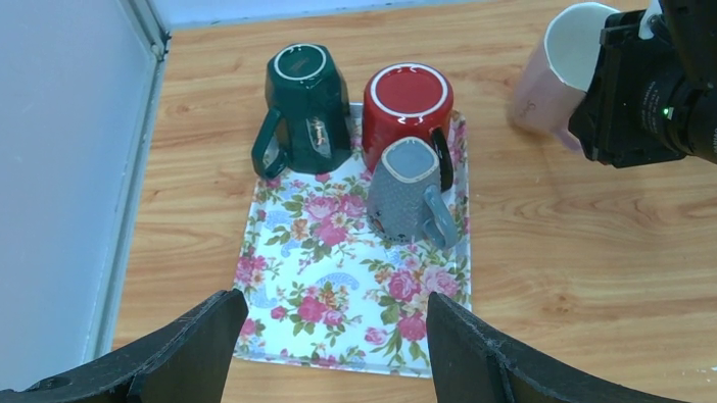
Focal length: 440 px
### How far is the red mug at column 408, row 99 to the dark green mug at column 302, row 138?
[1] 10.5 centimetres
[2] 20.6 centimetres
1

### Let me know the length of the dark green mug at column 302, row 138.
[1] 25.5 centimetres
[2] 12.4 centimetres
2

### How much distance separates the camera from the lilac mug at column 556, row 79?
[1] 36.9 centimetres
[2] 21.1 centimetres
1

